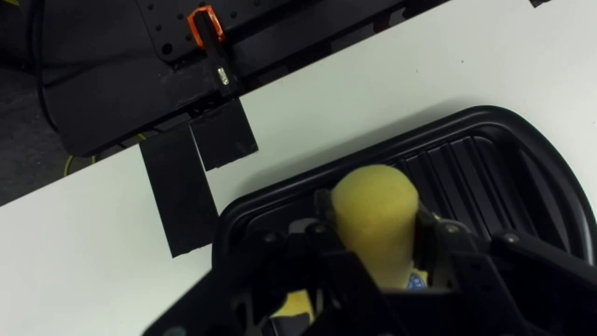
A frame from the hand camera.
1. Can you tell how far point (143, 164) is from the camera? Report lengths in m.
0.30 metres.
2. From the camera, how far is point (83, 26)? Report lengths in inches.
It's about 15 inches away.
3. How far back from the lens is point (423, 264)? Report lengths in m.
Roughly 0.14 metres from the viewpoint.
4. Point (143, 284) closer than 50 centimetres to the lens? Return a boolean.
True
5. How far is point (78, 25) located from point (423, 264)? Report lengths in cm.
44 centimetres
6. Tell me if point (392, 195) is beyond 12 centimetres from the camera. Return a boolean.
True
